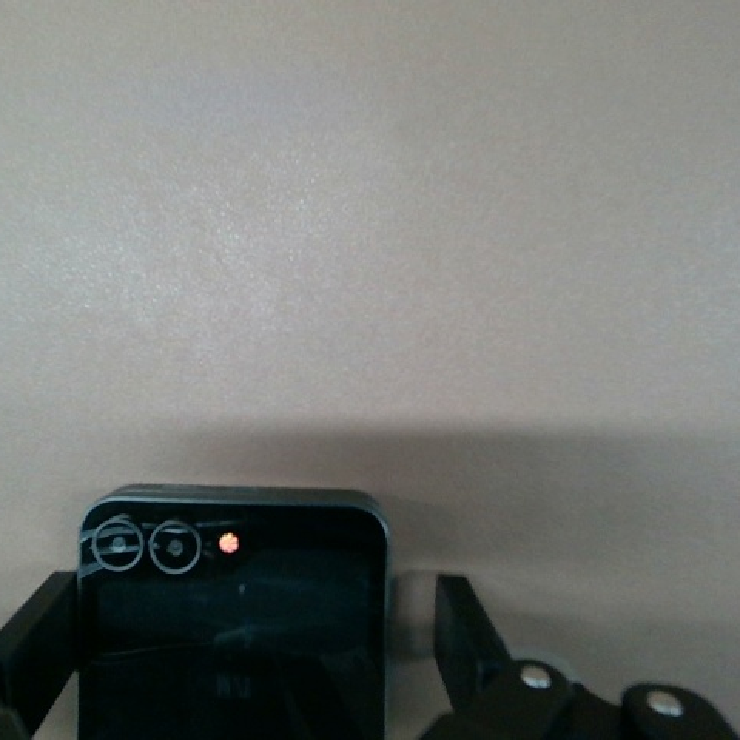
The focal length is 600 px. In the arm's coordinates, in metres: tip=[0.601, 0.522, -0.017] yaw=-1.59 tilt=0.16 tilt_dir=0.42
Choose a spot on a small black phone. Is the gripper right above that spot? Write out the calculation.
Small black phone: at (235, 615)
Where the gripper would land: (265, 589)
Offset right in the image: about -0.002 m
Offset up in the image: about 0.005 m (measured parallel to the ground, though from here the point appears below the landing spot)
Image right, in the arm's axes = (cos(yaw), sin(yaw)) = (cos(-1.59), sin(-1.59)) = (-0.019, -1.000)
Image up, in the arm's axes = (-sin(yaw), cos(yaw)) = (1.000, -0.019)
Move = offset right * image right + offset up * image up = -0.002 * (-0.019, -1.000) + 0.005 * (1.000, -0.019) = (0.005, 0.002) m
New position = tip + move = (0.601, 0.522) + (0.005, 0.002) = (0.606, 0.524) m
Length of the move = sqrt(0.005^2 + 0.002^2) = 0.005 m
Lined up (within 0.02 m)? 0.005 < 0.02, so yes
